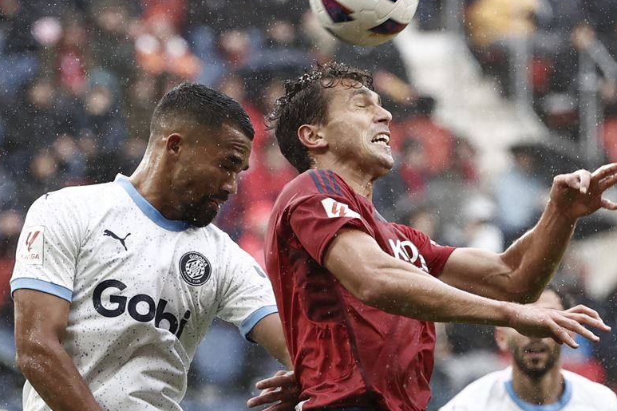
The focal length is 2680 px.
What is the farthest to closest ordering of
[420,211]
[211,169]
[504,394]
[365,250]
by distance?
[420,211] → [504,394] → [211,169] → [365,250]

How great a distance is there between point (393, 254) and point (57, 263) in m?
1.13

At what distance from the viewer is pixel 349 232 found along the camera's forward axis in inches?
304

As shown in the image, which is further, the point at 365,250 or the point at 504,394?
the point at 504,394

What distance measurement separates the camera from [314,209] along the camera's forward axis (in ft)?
25.9

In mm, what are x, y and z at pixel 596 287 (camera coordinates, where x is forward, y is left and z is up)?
(22963, -2467, -704)

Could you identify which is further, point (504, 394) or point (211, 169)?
point (504, 394)

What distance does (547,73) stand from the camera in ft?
82.6

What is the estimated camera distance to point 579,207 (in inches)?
335

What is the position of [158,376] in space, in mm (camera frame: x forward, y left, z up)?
(9042, 506, -576)

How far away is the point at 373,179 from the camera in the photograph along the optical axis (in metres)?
8.80

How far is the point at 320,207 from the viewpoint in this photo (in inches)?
311

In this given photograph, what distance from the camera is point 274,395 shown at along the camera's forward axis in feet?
29.2

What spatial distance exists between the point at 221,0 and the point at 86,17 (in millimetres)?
1549

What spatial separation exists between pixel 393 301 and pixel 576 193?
1267 millimetres

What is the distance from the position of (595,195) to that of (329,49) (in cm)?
1605

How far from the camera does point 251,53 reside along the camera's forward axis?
2417 cm

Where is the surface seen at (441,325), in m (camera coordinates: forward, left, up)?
(19.91, -0.99, -0.89)

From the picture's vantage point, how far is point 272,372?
19817 mm

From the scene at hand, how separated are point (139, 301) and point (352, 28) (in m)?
1.87

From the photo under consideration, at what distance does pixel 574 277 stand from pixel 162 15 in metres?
5.36

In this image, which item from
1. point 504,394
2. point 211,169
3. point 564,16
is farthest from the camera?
point 564,16

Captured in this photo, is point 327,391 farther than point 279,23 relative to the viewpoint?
No
